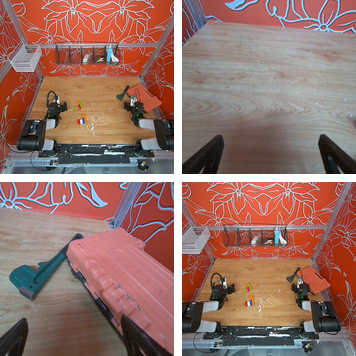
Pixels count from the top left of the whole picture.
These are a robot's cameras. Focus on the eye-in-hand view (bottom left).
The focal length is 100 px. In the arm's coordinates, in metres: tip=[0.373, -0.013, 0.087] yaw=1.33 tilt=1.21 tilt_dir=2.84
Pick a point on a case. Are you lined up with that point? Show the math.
Case: pixel (141, 280)
Spot straight below the gripper: (66, 336)
Offset right in the picture ≈ 0.124 m
Offset up in the picture ≈ 0.076 m
Picture right, in the arm's axes = (cos(yaw), sin(yaw)) = (cos(1.33), sin(1.33)) = (0.238, 0.971)
Picture up, in the arm's axes = (-sin(yaw), cos(yaw)) = (-0.971, 0.238)
Move = offset right * picture right + offset up * picture up = 0.124 * (0.238, 0.971) + 0.076 * (-0.971, 0.238) = (-0.044, 0.138) m
Goal = tip + move = (0.373, -0.013) + (-0.044, 0.138) = (0.329, 0.125) m
Length of the move = sqrt((-0.044)^2 + 0.138^2) = 0.145 m
Lined up (within 0.02 m)? 0.145 >= 0.02, so no
